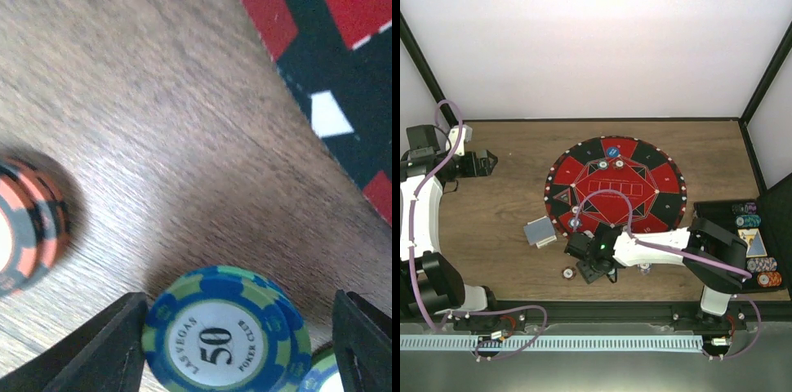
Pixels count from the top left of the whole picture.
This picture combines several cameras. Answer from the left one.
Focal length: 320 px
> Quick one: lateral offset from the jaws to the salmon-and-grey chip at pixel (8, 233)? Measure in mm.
left: 62mm
